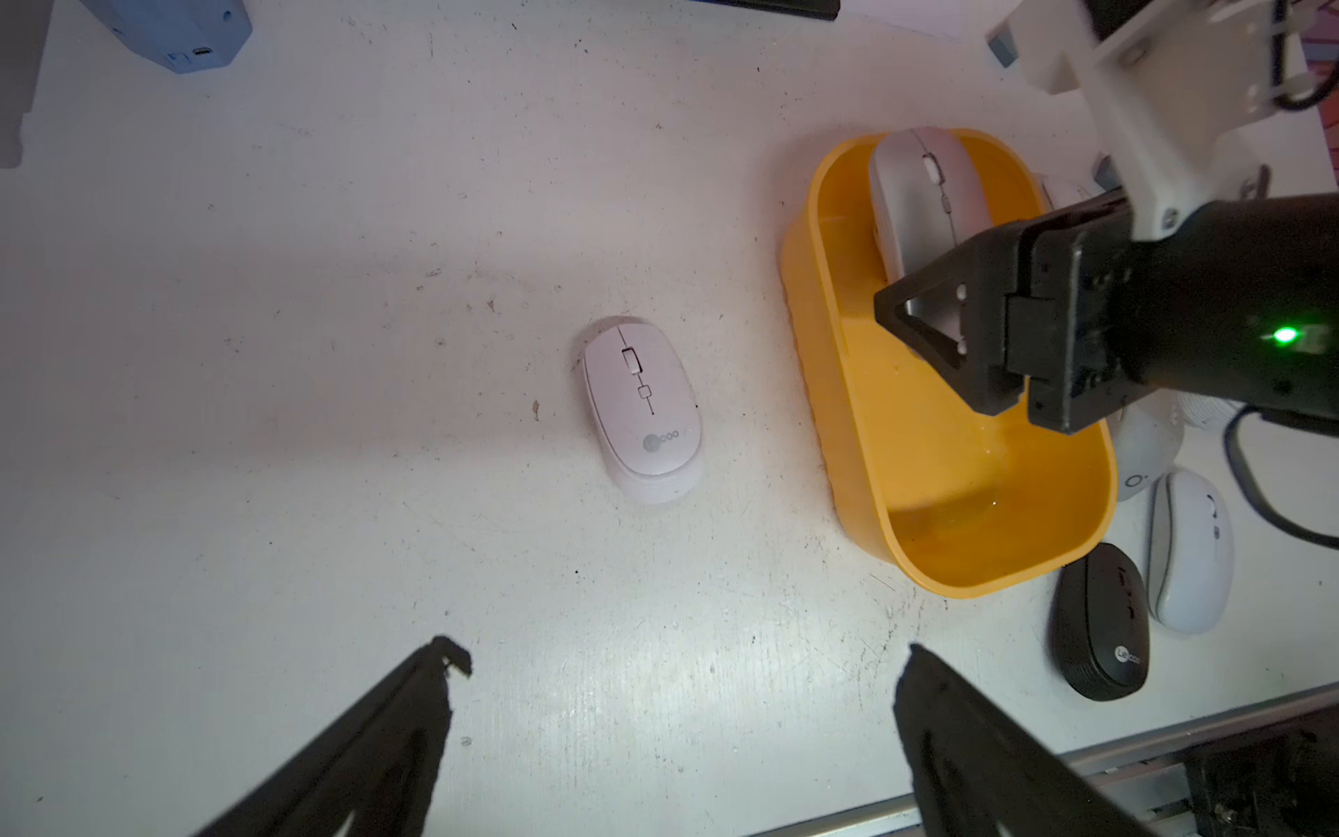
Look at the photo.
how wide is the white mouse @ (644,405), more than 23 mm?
yes
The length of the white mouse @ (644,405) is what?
99 mm
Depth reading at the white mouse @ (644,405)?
257 mm
